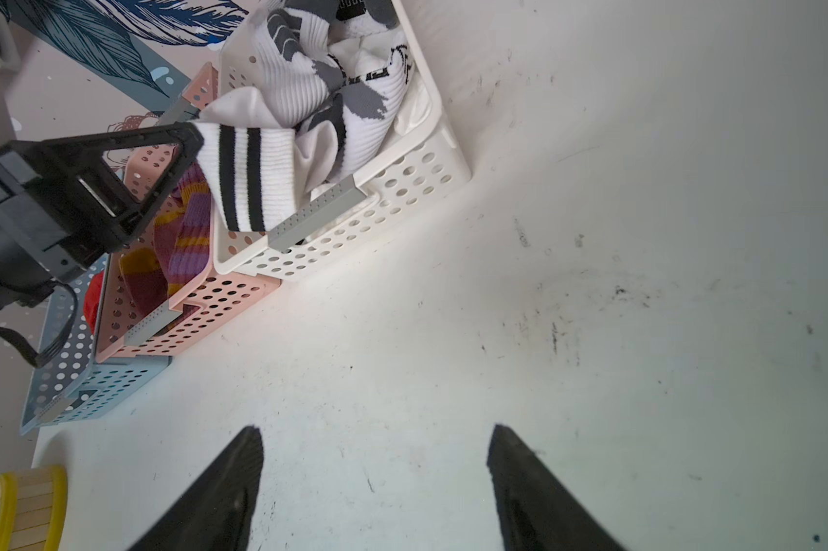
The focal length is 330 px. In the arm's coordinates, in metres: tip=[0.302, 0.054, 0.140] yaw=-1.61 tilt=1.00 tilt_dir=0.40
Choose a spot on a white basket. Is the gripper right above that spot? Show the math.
White basket: pixel (418, 169)
Where the gripper would land: (494, 425)
Gap right in the image ≈ -0.017 m
Gap up in the image ≈ 0.143 m
Image right, in the arm's axes = (cos(yaw), sin(yaw)) = (cos(-1.61), sin(-1.61)) = (-0.039, -0.999)
Image up, in the arm's axes = (-sin(yaw), cos(yaw)) = (0.999, -0.039)
Move = gap right × image right + gap up × image up = -0.017 × (-0.039, -0.999) + 0.143 × (0.999, -0.039) = (0.144, 0.011) m
Target = tip + move = (0.302, 0.054) + (0.144, 0.011) = (0.446, 0.065) m
Distance to move = √(0.144² + 0.011²) = 0.144 m
Lined up (within 0.02 m)? 0.144 ≥ 0.02, so no
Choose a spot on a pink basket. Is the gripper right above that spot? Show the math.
Pink basket: pixel (220, 294)
Where the gripper would land: (494, 425)
Gap right in the image ≈ -0.230 m
Gap up in the image ≈ 0.098 m
Image right, in the arm's axes = (cos(yaw), sin(yaw)) = (cos(-1.61), sin(-1.61)) = (-0.039, -0.999)
Image up, in the arm's axes = (-sin(yaw), cos(yaw)) = (0.999, -0.039)
Move = gap right × image right + gap up × image up = -0.230 × (-0.039, -0.999) + 0.098 × (0.999, -0.039) = (0.107, 0.226) m
Target = tip + move = (0.302, 0.054) + (0.107, 0.226) = (0.409, 0.280) m
Distance to move = √(0.107² + 0.226²) = 0.250 m
Lined up (within 0.02 m)? 0.250 ≥ 0.02, so no
